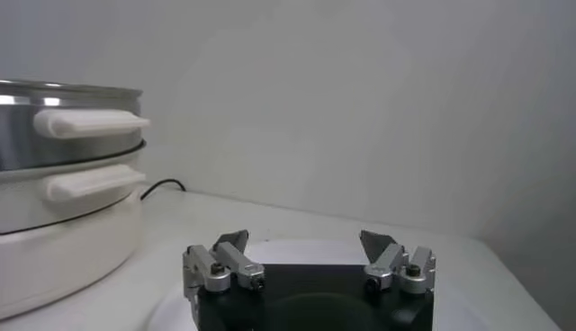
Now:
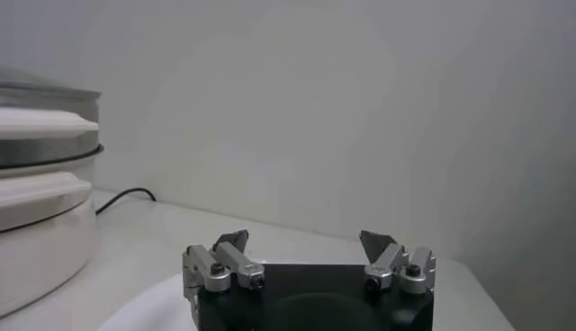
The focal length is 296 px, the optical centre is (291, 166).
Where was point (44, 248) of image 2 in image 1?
[105, 233]
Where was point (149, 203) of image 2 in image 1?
[180, 193]
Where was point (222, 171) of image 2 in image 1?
[247, 160]
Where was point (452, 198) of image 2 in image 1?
[470, 179]
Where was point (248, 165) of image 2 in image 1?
[272, 155]
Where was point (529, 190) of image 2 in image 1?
[547, 169]
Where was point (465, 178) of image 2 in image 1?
[483, 160]
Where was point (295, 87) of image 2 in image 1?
[316, 78]
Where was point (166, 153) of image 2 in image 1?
[192, 145]
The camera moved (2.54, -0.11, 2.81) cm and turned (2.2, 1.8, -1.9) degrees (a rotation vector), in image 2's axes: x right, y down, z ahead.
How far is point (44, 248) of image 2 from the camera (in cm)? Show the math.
Match in image 1: (105, 233)
Lens distortion: small
Corrected for the turn = (105, 233) rotated by (-2.2, -1.8, 1.9) degrees = (88, 240)
Disparity in x = 88 - 44 = 44 px
Pixels from centre = 88 - 291 = -203 px
Depth = (focal length · move right - pixels from centre · move ahead) / disparity = (296 · 2.54 - (-203) · 2.81) / 44 = (751.84 - (-570.43)) / 44 = 1322.27 / 44 = 30.1 cm
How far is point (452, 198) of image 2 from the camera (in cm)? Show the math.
Match in image 1: (470, 179)
Lens distortion: small
Corrected for the turn = (470, 179) rotated by (-2.2, -1.8, 1.9) degrees = (457, 196)
Disparity in x = 457 - 452 = 5 px, too small to triangulate
Depth by eye ≈ 49.8 cm
